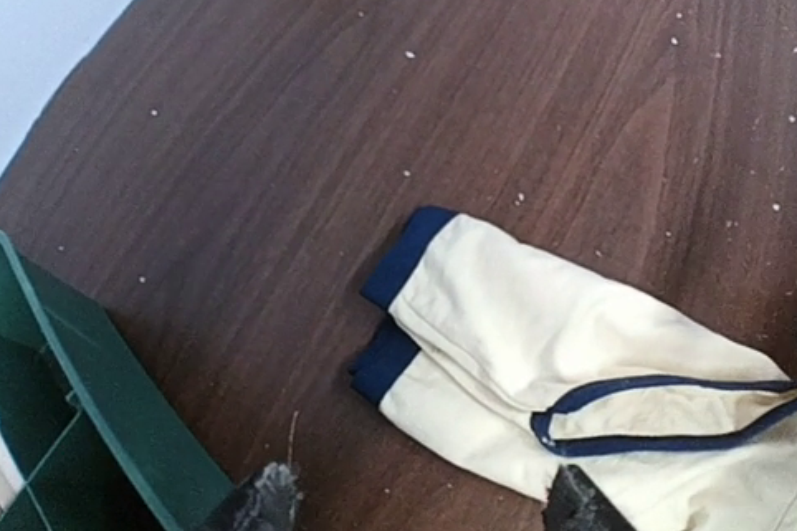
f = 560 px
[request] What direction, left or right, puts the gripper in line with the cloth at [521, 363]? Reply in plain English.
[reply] Right, no doubt.
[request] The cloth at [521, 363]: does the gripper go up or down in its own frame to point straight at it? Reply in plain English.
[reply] For pointing at the cloth at [521, 363], the required vertical shift in the gripper's own frame is down.
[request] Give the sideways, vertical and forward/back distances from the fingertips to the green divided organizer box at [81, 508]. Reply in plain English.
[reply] 146 mm to the left, 112 mm down and 55 mm forward to reach the green divided organizer box.
